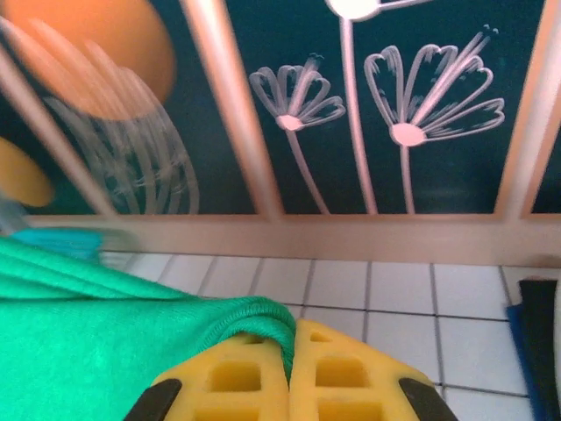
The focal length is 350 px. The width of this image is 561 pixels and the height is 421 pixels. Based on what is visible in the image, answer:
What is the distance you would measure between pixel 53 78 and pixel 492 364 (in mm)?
715

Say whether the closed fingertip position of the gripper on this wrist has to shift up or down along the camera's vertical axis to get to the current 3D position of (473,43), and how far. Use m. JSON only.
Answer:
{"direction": "up", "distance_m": 0.205}

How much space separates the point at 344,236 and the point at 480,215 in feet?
0.660

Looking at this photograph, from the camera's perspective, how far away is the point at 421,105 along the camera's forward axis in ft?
1.308

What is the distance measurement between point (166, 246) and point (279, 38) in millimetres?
486

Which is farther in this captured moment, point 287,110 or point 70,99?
point 70,99

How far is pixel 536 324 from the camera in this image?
16.73 inches

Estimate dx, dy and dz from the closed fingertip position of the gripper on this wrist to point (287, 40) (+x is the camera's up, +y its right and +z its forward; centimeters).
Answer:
(22.8, 0.7, 29.2)

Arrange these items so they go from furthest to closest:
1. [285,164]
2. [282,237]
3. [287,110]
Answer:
[282,237]
[285,164]
[287,110]

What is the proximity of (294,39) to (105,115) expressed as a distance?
0.315 metres

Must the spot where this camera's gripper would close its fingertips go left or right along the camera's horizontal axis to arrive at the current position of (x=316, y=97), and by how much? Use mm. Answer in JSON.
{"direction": "right", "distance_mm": 43}

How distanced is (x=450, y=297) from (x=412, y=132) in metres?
0.263

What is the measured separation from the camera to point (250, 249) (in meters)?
0.658

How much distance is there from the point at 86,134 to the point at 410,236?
1.779 feet

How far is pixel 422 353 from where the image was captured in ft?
1.537

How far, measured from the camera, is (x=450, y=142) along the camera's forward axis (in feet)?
1.377

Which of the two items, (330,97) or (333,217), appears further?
(333,217)

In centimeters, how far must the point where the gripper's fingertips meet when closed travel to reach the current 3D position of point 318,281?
51.3

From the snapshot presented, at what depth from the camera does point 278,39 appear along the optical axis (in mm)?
386

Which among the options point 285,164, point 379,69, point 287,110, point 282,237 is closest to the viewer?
point 379,69

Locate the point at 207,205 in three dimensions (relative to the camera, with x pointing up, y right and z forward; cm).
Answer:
(1.5, -12.7, 60.3)

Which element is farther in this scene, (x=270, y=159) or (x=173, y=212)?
(x=173, y=212)

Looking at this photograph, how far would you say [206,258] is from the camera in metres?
0.698

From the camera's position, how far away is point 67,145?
0.583 meters

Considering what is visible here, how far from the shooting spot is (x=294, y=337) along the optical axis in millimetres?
80

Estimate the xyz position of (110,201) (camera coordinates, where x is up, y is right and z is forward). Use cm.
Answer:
(2.5, -32.5, 66.1)

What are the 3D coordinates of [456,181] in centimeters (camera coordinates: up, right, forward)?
(4.4, 23.2, 45.5)
